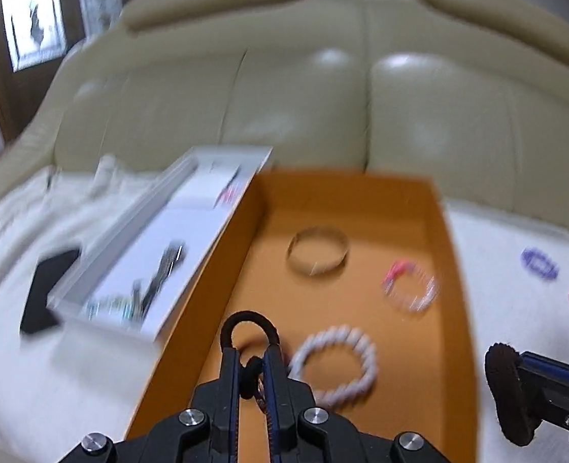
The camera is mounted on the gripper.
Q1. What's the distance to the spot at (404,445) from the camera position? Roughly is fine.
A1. 6cm.

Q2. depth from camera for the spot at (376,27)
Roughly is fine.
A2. 53cm.

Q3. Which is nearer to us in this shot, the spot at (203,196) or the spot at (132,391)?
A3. The spot at (132,391).

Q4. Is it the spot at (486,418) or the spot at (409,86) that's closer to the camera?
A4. The spot at (486,418).

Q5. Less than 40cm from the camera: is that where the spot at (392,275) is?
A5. Yes.

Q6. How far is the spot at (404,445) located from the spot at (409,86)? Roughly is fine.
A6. 53cm.

